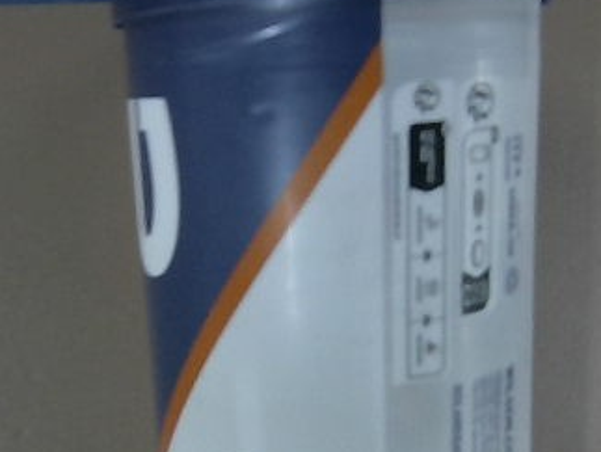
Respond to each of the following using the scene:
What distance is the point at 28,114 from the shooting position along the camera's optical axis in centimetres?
18.9

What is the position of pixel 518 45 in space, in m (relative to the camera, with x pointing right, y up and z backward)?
(0.034, 0.028, -0.139)

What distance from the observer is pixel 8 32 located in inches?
7.32

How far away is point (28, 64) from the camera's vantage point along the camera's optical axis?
0.187 m

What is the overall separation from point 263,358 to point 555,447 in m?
0.113

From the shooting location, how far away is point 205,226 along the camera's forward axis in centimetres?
13.5

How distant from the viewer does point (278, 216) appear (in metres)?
0.131

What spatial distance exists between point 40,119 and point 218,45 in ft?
0.247

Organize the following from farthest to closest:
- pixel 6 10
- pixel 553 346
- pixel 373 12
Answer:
pixel 553 346
pixel 6 10
pixel 373 12

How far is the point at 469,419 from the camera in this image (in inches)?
5.59

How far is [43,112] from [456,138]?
9.8 cm

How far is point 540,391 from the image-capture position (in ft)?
0.701

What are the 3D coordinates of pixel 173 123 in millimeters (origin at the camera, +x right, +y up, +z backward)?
(-20, 16, -135)

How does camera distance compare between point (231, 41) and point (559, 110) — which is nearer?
point (231, 41)

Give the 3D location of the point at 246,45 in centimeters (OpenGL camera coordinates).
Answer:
(-0.8, 2.6, -12.7)

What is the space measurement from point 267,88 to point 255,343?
3.9 cm

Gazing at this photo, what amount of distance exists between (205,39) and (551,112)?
0.103 m

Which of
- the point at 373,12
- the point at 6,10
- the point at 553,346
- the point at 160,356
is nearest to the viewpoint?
the point at 373,12

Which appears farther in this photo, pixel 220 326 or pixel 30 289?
pixel 30 289

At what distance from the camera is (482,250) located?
139 millimetres

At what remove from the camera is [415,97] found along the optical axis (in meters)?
0.130

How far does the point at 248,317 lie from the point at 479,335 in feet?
0.124

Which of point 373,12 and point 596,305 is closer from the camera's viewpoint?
point 373,12
